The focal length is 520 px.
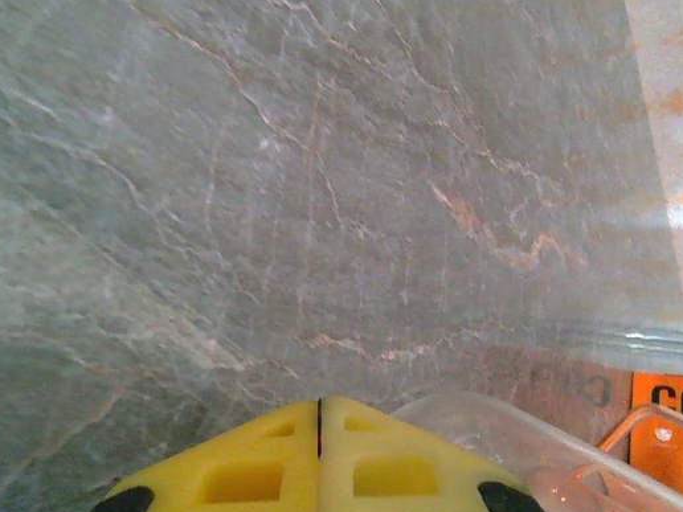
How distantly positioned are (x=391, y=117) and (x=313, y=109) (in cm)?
3.3

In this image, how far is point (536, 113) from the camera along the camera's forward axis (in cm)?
24.0

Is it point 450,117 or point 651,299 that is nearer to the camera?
point 450,117

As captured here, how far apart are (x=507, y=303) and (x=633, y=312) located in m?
0.28

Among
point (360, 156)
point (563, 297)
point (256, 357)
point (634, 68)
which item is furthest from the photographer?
point (634, 68)

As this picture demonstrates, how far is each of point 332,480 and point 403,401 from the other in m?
0.09

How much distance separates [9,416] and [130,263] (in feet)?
0.09

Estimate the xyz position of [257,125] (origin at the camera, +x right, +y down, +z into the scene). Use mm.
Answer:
(-17, -27, 105)

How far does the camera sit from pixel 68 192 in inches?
2.97

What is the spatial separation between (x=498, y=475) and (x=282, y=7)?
0.10 metres

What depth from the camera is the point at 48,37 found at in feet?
0.24

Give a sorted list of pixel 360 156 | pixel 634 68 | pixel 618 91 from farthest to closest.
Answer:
pixel 634 68 > pixel 618 91 > pixel 360 156

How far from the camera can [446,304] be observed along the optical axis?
172 millimetres

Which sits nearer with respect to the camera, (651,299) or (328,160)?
(328,160)

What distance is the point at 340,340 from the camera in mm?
128

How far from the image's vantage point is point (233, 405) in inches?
4.02

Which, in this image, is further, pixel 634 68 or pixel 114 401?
pixel 634 68

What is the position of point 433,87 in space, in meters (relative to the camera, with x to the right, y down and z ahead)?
(0.029, -0.053, 0.163)

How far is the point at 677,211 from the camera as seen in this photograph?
0.59 metres

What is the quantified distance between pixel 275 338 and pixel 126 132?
5.1 cm

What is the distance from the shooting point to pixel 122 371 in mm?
83

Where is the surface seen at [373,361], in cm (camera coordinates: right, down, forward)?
(0.8, 2.8, 13.9)

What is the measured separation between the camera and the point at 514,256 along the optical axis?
0.22 m
